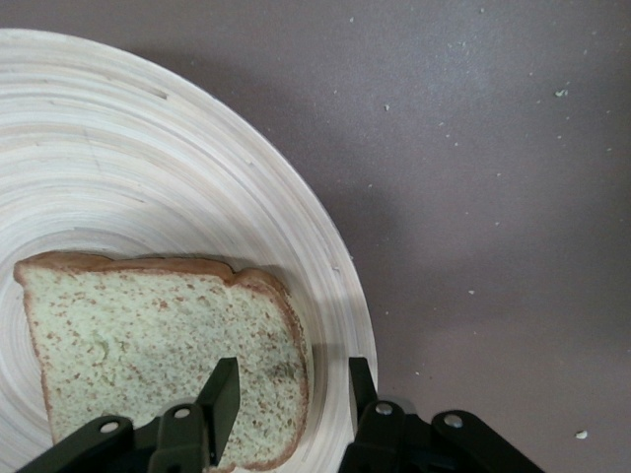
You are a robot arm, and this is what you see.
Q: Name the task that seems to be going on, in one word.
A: Grasping
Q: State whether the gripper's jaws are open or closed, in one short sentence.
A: The gripper's jaws are open.
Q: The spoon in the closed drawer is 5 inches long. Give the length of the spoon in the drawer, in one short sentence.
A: The spoon in the drawer is 5 inches long.
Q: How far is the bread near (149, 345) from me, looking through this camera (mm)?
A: Approx. 175 mm.
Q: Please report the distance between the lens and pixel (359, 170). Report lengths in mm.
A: Approx. 195 mm.
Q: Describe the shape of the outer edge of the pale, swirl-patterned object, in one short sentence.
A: Its outer edge is curved like part of a circle.
